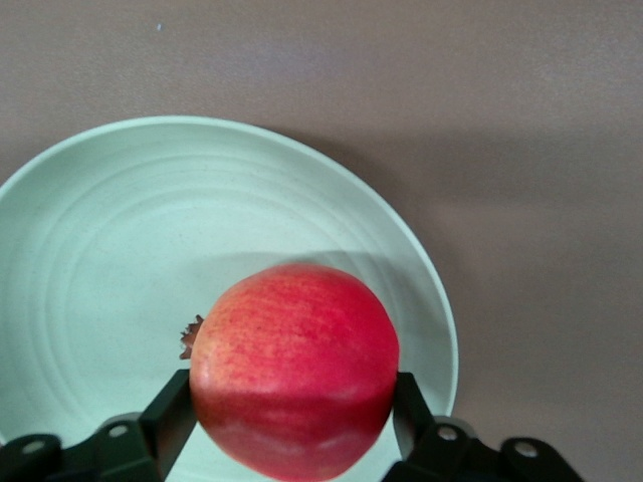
Query: How far away does the fruit at (x=295, y=352) sit from the point where this was shot? Measure in cm. Roughly is fine.
Result: 12
Query: Q: distance between the surface at (x=570, y=87) and the fruit at (x=295, y=352)? Measure in cm. Roughly is fine.
Result: 15
Query: In this picture, how far from the camera is the plate at (x=111, y=251)? Measure in cm. Roughly is fine.
Result: 18
